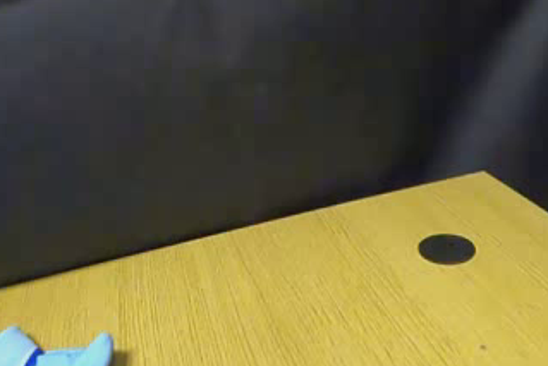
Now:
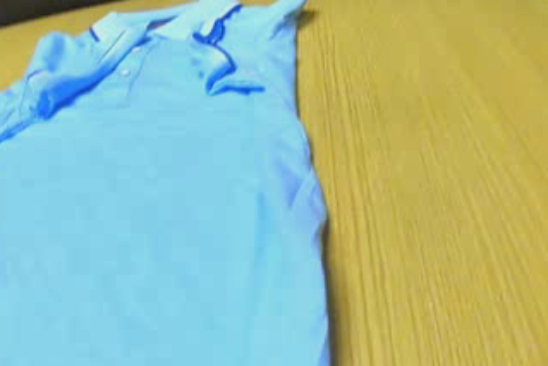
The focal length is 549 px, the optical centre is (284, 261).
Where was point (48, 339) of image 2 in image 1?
out of view
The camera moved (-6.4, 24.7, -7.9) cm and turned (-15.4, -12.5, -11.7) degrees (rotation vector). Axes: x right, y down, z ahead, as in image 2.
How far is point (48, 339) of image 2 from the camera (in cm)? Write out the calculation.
In image 1: out of view, so can't triangulate
Depth by eye ≈ 24.8 cm
